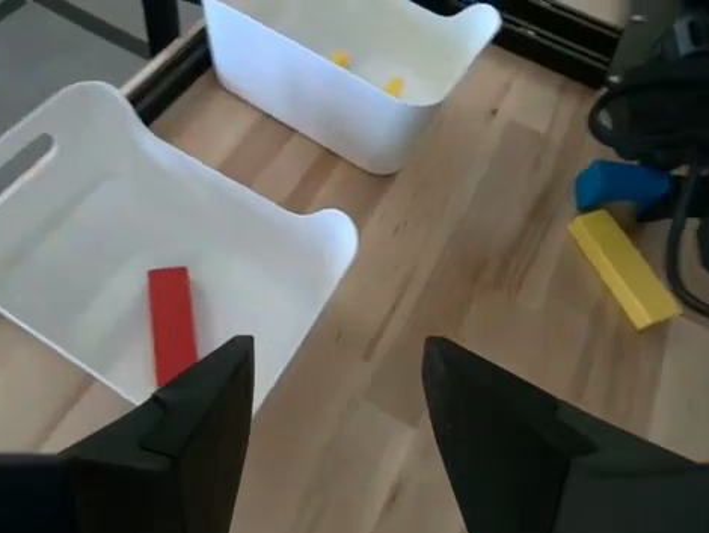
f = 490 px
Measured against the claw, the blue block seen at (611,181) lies right.
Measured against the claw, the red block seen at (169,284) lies left.
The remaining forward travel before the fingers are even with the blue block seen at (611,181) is 0.27 m.
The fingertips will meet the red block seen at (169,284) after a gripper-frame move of 0.09 m left, 0.05 m down and 0.18 m forward.
